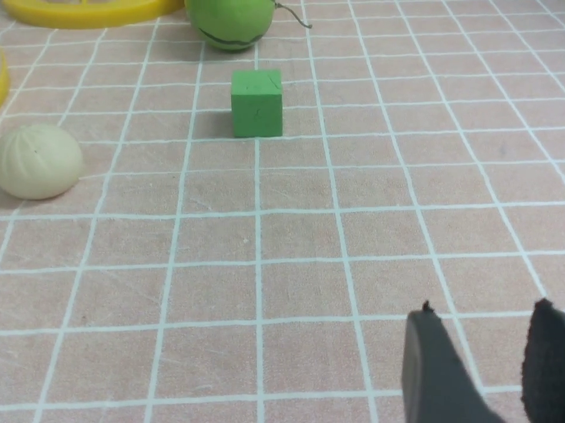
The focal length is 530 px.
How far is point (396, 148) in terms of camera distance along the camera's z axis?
0.370 meters

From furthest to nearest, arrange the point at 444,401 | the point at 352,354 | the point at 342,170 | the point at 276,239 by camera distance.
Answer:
the point at 342,170, the point at 276,239, the point at 352,354, the point at 444,401

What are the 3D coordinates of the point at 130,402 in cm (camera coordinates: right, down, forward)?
(-6.7, 8.4, 23.4)

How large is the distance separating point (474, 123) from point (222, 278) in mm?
224

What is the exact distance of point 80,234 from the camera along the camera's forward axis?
31.2 centimetres

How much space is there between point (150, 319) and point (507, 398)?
0.169 m

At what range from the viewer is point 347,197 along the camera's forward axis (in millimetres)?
333

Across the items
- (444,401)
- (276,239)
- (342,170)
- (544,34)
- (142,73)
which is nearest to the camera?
(444,401)

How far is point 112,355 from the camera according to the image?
25.1 centimetres

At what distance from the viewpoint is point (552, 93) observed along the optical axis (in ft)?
1.380

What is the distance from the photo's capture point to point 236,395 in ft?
0.774

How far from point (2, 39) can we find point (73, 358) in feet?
1.265

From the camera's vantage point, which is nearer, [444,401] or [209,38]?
[444,401]

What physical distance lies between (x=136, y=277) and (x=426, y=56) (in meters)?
0.322

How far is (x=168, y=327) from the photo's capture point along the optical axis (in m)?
0.262

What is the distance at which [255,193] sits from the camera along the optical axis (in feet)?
1.107

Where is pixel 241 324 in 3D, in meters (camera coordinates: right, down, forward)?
(-0.021, 0.056, 0.263)

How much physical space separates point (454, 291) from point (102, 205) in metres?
0.212

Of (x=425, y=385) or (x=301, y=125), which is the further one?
(x=301, y=125)

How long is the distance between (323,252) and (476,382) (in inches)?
4.01

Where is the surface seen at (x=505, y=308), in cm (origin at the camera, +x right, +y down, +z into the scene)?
(11.1, 4.8, 26.9)

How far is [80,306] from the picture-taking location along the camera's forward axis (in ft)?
0.897

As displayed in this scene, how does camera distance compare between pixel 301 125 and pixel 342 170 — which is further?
pixel 301 125
